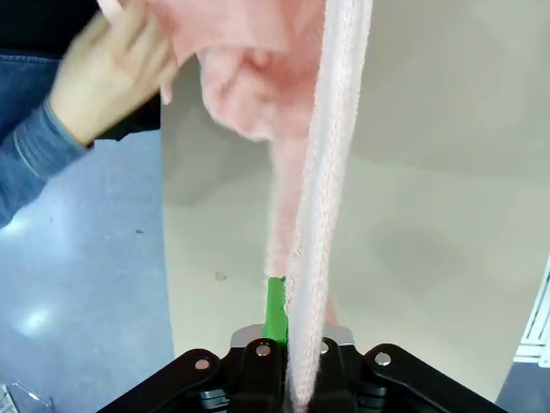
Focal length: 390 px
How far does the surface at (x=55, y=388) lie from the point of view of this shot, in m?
2.415 m
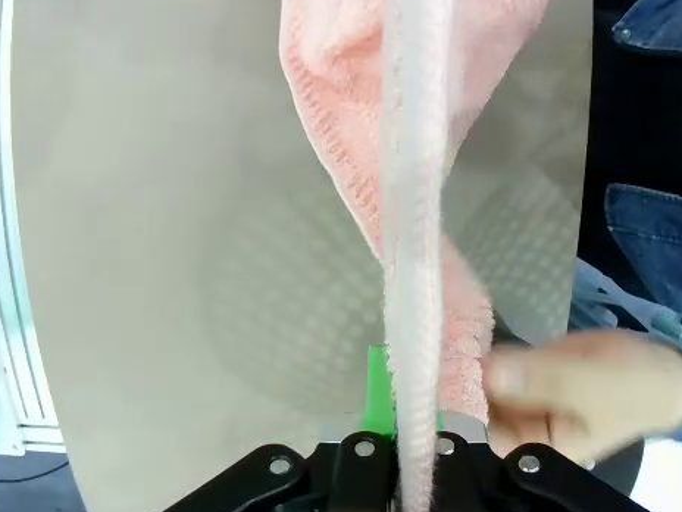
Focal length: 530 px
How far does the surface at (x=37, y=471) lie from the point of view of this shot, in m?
1.511 m
